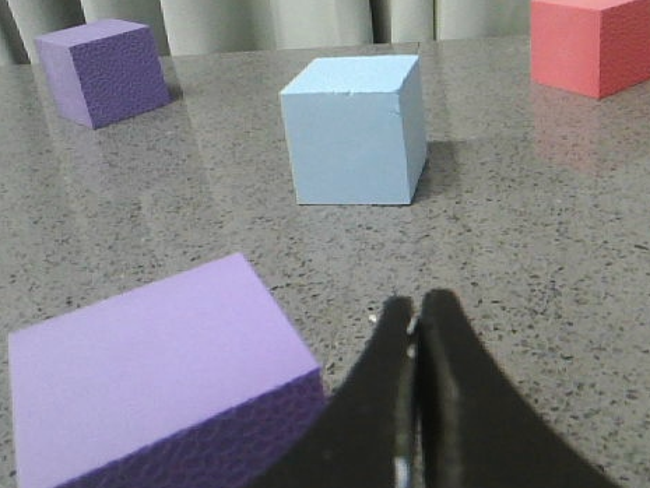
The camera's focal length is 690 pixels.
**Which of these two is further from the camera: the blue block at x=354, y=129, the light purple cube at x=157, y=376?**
The blue block

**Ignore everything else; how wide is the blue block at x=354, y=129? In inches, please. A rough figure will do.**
3 inches

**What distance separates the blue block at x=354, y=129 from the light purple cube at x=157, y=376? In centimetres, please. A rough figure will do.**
19 centimetres

